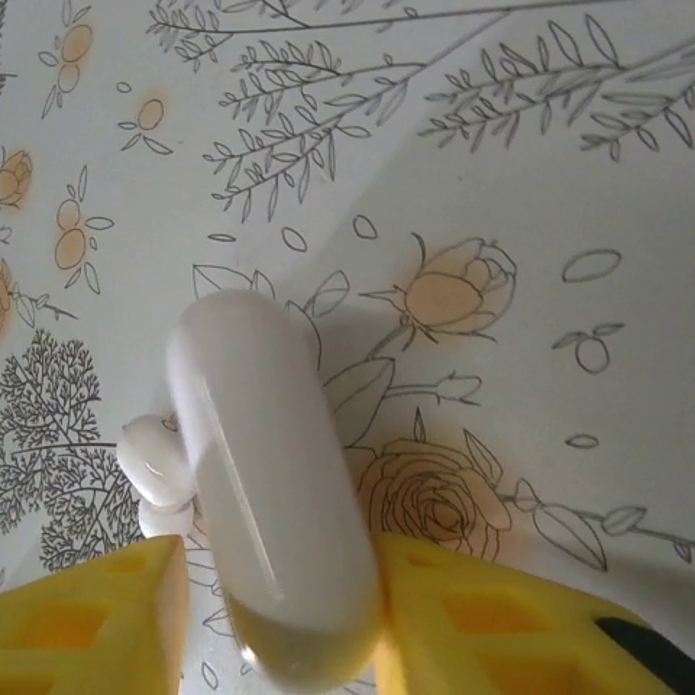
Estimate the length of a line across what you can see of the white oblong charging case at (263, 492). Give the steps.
True size ≈ 2.4 cm
Edges: (201, 510), (347, 469)
Size in pixels = √((347 − 201)² + (510 − 469)²) = 152 px
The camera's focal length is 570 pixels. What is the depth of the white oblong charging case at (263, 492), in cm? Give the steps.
Depth = focal length × true size ÷ size in pixels = 570 × 2.4 ÷ 152 = 9.0 cm
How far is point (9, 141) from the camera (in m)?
0.18
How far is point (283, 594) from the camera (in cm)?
7.8
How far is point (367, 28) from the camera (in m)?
0.11
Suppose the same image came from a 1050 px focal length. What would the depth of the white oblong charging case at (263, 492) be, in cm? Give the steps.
Depth = focal length × true size ÷ size in pixels = 1050 × 2.4 ÷ 152 = 16.6 cm
